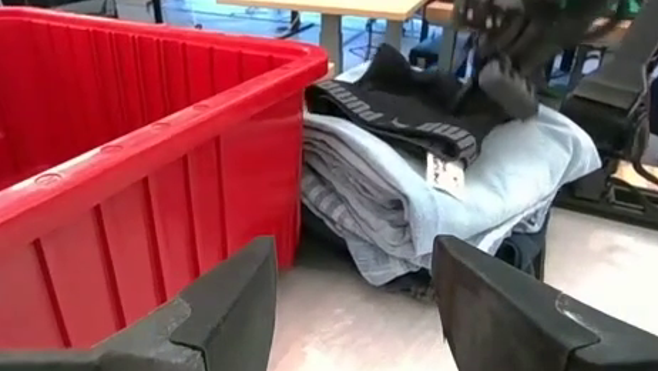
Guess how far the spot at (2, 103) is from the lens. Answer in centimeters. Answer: Around 51.2 cm.
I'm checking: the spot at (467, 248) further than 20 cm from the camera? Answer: no
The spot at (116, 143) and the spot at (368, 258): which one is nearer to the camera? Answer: the spot at (116, 143)
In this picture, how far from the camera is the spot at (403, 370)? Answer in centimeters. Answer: Estimated at 39.1 cm.
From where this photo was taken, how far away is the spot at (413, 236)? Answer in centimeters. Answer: That's 38.2 cm.
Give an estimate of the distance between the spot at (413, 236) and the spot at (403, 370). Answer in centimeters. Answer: Roughly 11.4 cm in a straight line.
